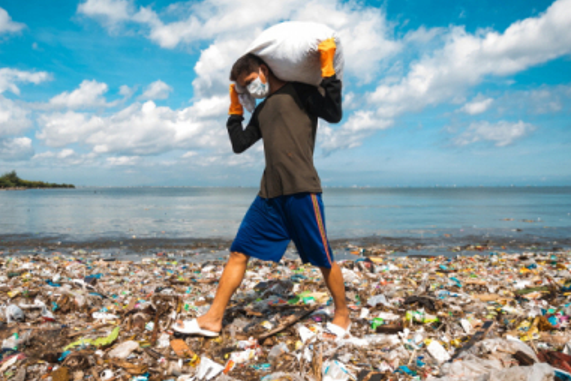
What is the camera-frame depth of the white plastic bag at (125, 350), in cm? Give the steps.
Edges: (108, 355), (138, 343)
Actual size parallel to the image plane ≈ 25.8 cm
Size in pixels = √((138 - 108)² + (355 - 343)²) = 32 px
Focal length ≈ 360 px
Distance = focal length · actual size / size in pixels = 360 · 25.8 / 32 = 290.2 cm
